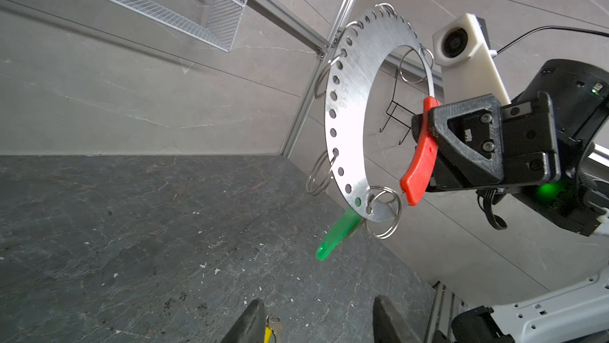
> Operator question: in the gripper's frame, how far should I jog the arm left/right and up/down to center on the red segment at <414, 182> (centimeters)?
Right: 5.7 centimeters; up: 3.0 centimeters
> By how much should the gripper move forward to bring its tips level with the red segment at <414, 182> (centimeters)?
5.6 centimeters
